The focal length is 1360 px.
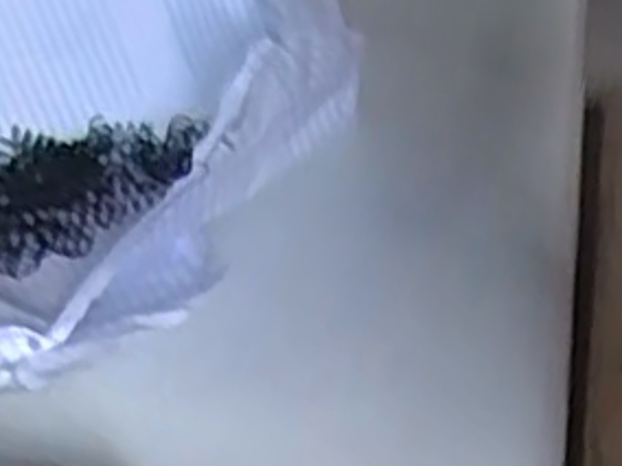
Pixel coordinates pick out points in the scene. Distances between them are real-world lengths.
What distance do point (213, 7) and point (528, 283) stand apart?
0.226 meters

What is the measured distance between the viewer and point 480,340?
0.550 meters

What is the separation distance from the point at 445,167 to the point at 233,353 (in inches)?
6.42

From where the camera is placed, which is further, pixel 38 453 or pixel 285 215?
pixel 285 215

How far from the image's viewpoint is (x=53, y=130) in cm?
66.6

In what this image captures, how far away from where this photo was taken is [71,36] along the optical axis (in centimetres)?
66.6

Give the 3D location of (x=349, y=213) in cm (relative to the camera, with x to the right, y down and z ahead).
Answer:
(1.7, -0.9, 60.3)

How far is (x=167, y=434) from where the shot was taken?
519mm

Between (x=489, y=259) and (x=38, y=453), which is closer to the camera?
(x=38, y=453)

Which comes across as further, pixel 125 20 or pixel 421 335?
pixel 125 20

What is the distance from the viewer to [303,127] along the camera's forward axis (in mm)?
595

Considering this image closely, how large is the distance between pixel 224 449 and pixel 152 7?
0.848 feet

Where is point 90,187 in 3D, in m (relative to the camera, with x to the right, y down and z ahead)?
(-0.102, -0.021, 0.630)

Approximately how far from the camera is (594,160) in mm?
1647

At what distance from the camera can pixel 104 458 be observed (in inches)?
20.45

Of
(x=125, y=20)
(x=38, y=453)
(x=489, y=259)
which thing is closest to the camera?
(x=38, y=453)

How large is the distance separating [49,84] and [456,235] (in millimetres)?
218

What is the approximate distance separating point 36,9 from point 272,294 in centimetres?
20.3

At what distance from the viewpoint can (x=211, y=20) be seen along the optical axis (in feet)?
2.262

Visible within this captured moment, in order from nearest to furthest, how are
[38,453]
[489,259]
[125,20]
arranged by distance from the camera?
[38,453] < [489,259] < [125,20]

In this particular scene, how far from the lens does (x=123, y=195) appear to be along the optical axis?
2.061 feet

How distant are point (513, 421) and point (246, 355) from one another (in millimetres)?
108

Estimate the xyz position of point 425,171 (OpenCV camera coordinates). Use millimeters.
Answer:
(54, -29, 640)
